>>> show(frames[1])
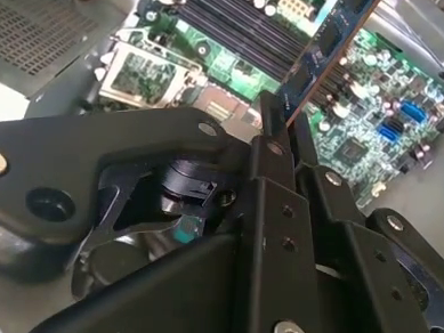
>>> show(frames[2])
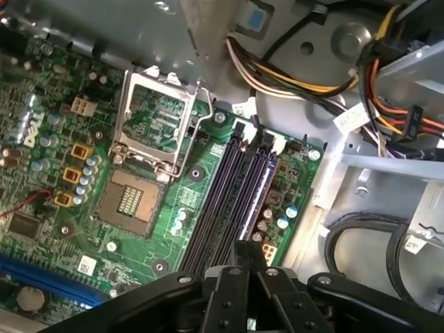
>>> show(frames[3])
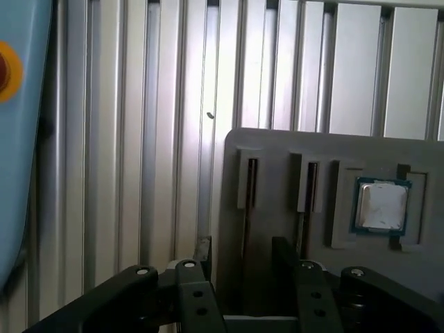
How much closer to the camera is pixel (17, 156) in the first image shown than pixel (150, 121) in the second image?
14.0 centimeters
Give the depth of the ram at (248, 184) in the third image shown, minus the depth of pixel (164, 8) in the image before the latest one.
9.1 centimeters
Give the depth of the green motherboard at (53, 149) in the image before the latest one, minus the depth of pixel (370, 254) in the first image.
13.2 centimeters
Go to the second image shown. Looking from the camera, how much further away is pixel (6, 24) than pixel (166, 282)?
About 8.4 centimeters
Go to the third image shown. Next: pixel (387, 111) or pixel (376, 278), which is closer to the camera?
Pixel (376, 278)
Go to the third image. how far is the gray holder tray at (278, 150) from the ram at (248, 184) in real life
About 3.0 centimeters
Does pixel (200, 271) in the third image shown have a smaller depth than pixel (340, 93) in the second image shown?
Yes
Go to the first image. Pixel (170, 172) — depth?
About 10.6 centimeters
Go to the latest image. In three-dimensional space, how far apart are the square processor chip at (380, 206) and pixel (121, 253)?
About 17.7 centimeters
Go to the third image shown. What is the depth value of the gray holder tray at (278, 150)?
About 18.0 centimeters
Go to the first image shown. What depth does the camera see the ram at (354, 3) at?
About 13.4 centimeters
